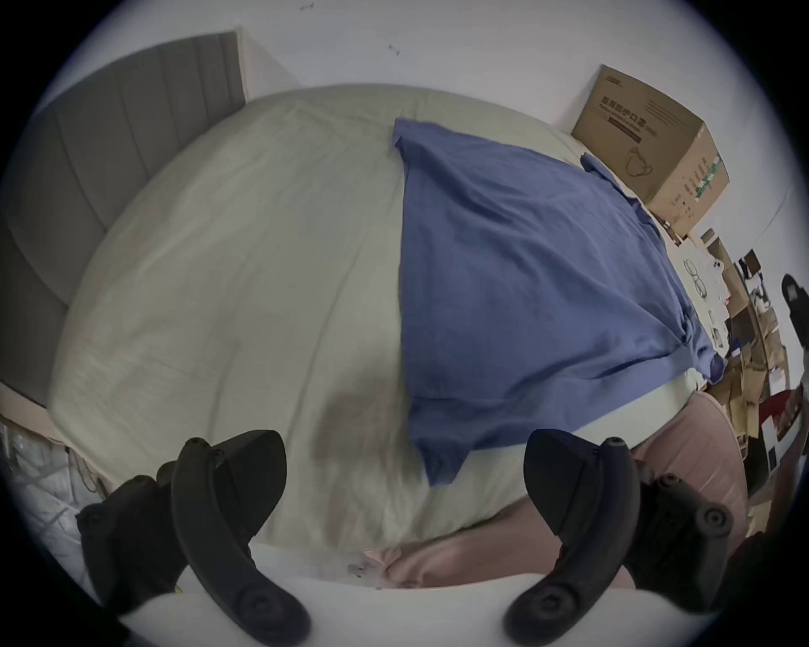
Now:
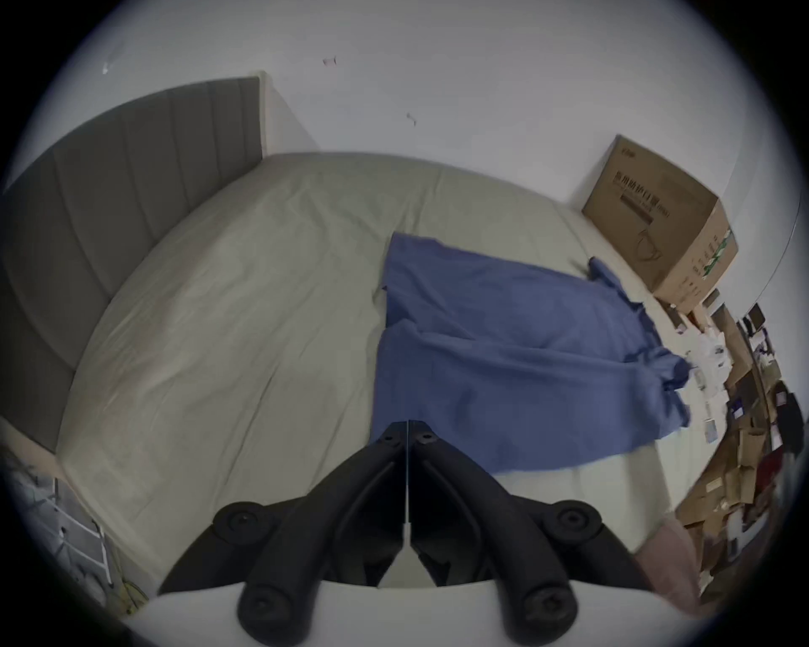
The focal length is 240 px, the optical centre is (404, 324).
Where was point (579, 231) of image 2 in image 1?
[569, 143]
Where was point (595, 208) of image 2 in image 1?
[584, 129]
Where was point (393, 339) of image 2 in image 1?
[412, 177]
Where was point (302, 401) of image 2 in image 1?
[327, 223]
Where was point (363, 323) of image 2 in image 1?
[381, 169]
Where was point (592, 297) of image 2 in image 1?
[589, 183]
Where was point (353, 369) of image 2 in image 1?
[378, 196]
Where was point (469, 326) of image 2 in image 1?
[481, 175]
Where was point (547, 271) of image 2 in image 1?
[543, 157]
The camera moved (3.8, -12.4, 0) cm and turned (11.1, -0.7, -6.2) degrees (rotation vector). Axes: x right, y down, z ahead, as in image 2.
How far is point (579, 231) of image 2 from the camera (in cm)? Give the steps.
Same point in image 1: (569, 143)
Lens distortion: too large to triangulate
Estimated depth ≈ 61.0 cm
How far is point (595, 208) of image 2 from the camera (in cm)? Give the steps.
Same point in image 1: (584, 129)
Lens distortion: too large to triangulate
Estimated depth ≈ 82.9 cm
